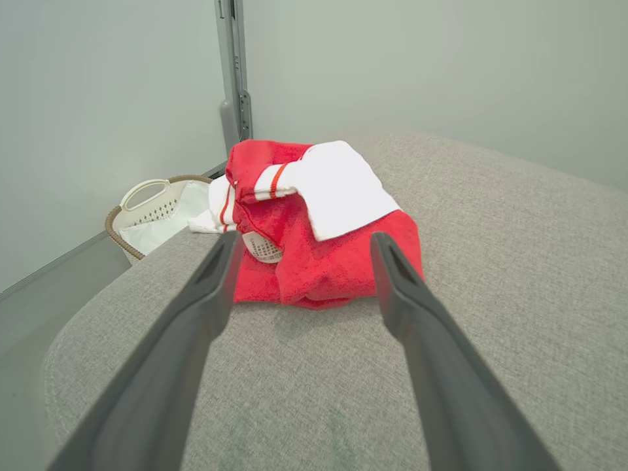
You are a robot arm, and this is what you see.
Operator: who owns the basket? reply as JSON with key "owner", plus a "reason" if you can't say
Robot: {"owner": null, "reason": "can't tell ownership from a photo"}
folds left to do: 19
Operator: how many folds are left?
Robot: 19 folds left
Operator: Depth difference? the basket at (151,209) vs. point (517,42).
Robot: 123 mm
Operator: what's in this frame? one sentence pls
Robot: A gripper's two dark fingers point at a crumpled red and white cloth on a grey rounded surface, with a light-coloured basket behind it to the left.
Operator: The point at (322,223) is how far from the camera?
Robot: 182 mm
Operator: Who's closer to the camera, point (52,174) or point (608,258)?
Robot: Point (608,258)
